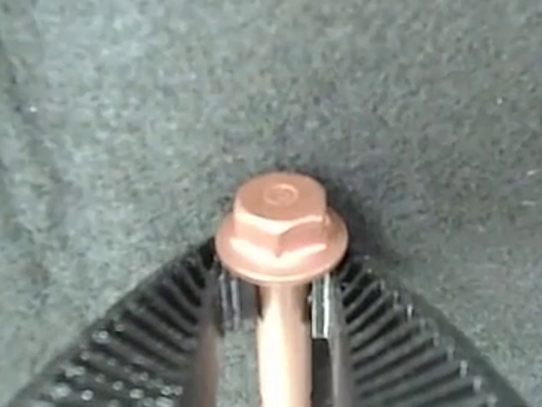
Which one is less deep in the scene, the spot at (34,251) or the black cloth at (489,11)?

The black cloth at (489,11) is nearer the lens.

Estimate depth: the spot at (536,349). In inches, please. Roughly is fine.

Roughly 6 inches from the viewpoint.

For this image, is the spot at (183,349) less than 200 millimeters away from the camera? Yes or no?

yes

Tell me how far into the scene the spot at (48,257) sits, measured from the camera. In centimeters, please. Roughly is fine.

Close to 15 centimeters.

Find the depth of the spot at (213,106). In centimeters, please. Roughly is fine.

I'd say 13 centimeters.

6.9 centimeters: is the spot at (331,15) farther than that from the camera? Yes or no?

yes

